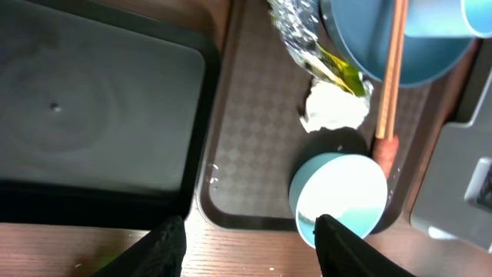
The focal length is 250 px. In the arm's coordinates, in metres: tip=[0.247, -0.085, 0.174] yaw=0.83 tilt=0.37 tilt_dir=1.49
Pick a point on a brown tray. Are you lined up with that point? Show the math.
Brown tray: at (254, 154)
Spot straight below the gripper: (196, 132)
Offset right in the picture ≈ 0.064 m
Offset up in the picture ≈ -0.028 m
Picture right, in the arm's axes = (cos(yaw), sin(yaw)) = (cos(0.83), sin(0.83)) = (0.675, 0.738)
Picture up, in the arm's axes = (-sin(yaw), cos(yaw)) = (-0.738, 0.675)
Move = offset right × picture right + offset up × picture up = 0.064 × (0.675, 0.738) + (-0.028) × (-0.738, 0.675) = (0.064, 0.028) m
Target = tip + move = (0.247, -0.085) + (0.064, 0.028) = (0.311, -0.057) m
Distance to move = √(0.064² + 0.028²) = 0.070 m
Lined up (within 0.02 m)? 0.070 ≥ 0.02, so no
